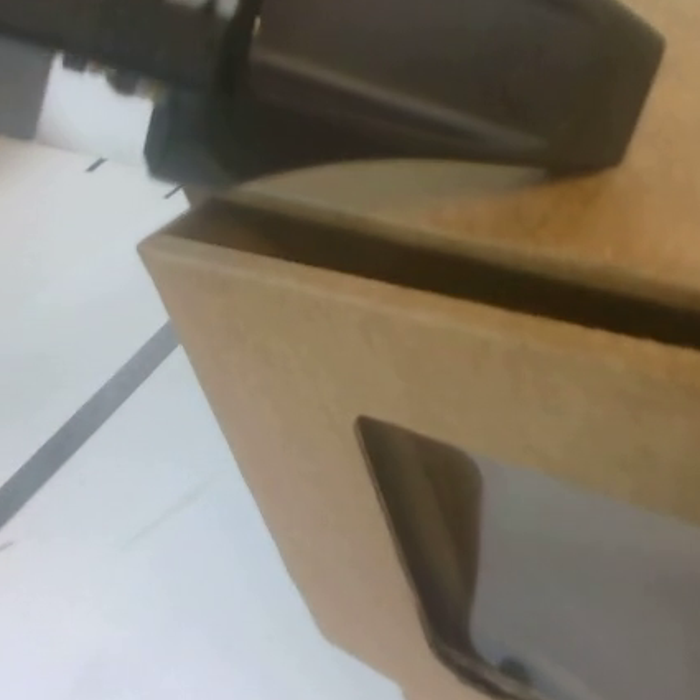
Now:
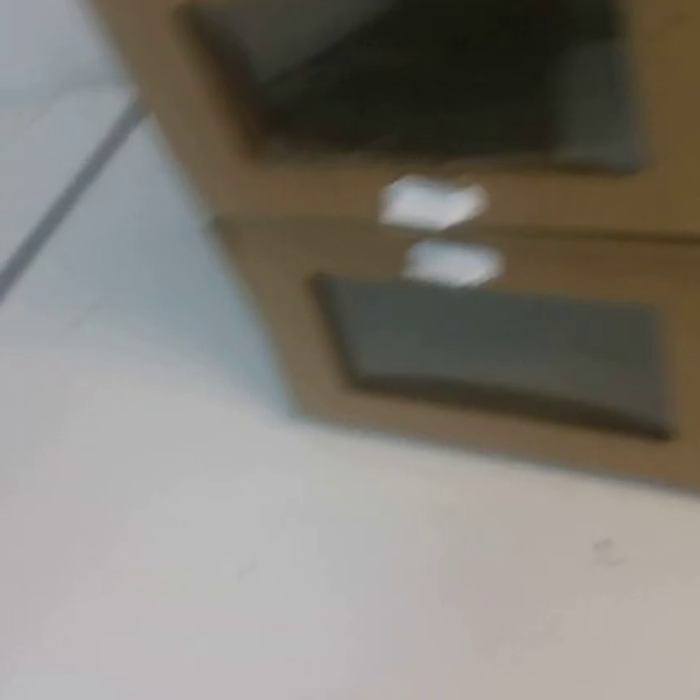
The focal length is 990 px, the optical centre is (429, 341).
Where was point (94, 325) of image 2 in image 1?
[177, 532]
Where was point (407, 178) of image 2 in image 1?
out of view
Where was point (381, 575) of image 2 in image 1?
out of view
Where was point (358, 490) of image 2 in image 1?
out of view
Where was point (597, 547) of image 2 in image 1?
out of view
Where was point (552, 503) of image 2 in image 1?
out of view
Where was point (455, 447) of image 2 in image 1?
out of view
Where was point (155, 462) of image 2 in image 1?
out of view
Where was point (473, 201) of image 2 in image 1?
out of view
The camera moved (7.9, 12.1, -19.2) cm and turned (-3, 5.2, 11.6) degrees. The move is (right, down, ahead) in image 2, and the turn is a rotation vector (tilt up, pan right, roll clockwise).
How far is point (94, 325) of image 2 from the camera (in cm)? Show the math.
Match in image 1: (177, 532)
Lens distortion: small
Corrected for the turn = (177, 532) rotated by (3, -5.2, -11.6) degrees = (122, 540)
Parallax in y = 540 − 325 = 215 px
Pixels from centre = 540 − 341 = 199 px
Depth = (focal length × move down − pixels from centre × move ahead) ÷ parallax = (990 × 12.1 − 199 × (-19.2)) ÷ 215 = (11979 − (-3820.8)) ÷ 215 = 15799.8 ÷ 215 = 73.5 cm
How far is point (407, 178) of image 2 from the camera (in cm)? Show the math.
Match in image 1: out of view, so can't triangulate
Depth by eye ≈ 40.4 cm
